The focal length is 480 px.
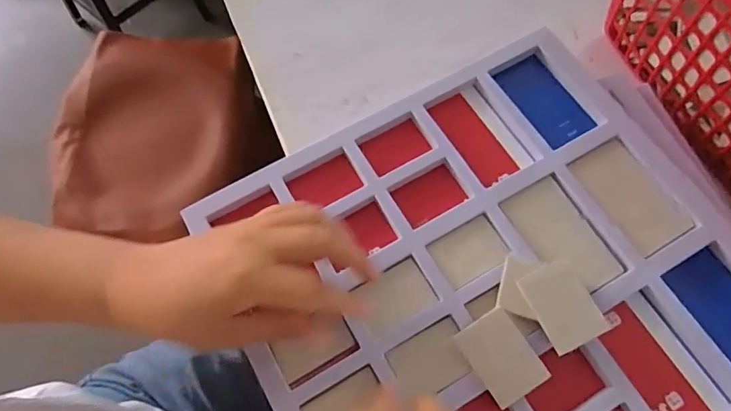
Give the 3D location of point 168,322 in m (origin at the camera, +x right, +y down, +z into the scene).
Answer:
(-0.111, 0.066, 0.275)

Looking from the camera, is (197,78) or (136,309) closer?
(136,309)

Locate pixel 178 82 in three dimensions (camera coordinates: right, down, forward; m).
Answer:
(-0.280, -0.184, 0.725)

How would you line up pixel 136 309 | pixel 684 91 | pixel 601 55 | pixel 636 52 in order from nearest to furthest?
pixel 136 309
pixel 684 91
pixel 636 52
pixel 601 55

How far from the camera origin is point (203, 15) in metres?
1.473

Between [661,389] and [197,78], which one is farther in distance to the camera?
[197,78]

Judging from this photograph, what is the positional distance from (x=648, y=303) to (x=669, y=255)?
0.039 meters

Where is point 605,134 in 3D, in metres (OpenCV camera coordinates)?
(0.194, -0.057, 0.389)

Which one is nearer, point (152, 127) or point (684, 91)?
point (684, 91)

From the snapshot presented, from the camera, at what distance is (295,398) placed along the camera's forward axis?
0.318 meters

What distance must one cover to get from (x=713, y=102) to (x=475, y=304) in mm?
264

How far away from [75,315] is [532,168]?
32.7cm

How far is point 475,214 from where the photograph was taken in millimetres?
362

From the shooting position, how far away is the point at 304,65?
507 millimetres

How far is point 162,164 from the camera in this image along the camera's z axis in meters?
0.680

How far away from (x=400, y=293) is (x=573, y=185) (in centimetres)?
15.9

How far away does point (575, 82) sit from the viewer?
41.8 centimetres

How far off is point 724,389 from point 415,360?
205 mm

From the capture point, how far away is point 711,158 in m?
0.424

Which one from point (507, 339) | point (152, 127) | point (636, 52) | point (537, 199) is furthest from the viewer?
point (152, 127)

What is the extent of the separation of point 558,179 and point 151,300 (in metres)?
0.297

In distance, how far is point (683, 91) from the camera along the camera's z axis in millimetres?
421

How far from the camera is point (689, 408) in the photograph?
0.321 metres
